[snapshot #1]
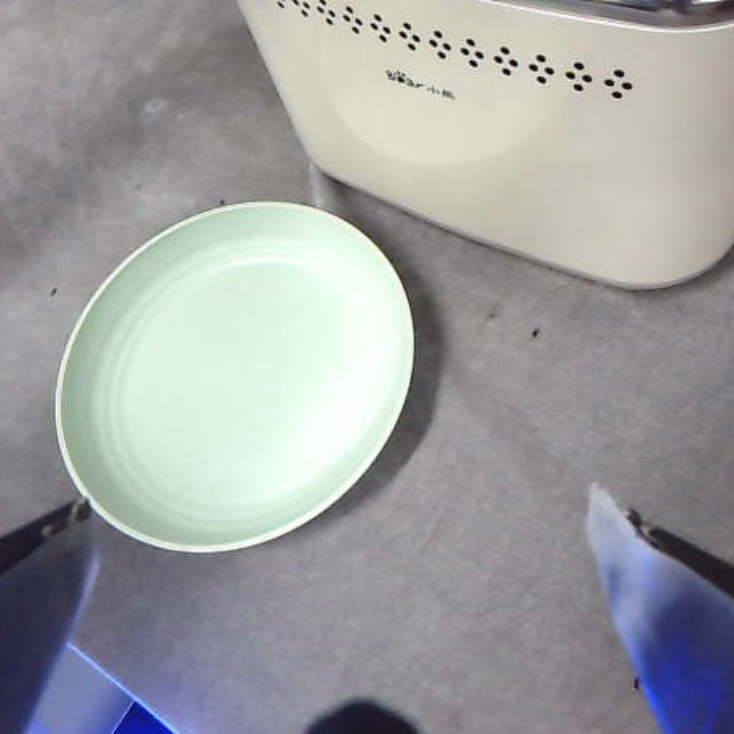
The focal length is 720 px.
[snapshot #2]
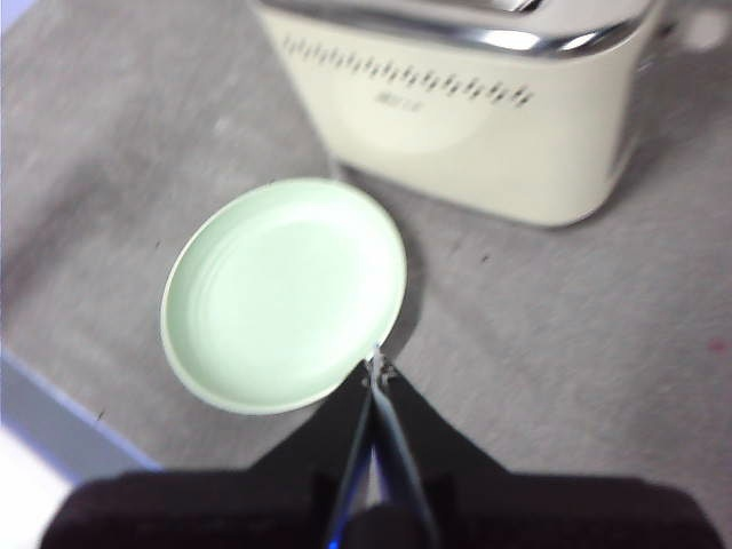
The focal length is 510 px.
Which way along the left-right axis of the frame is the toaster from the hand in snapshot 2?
right
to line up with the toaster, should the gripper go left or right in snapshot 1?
right
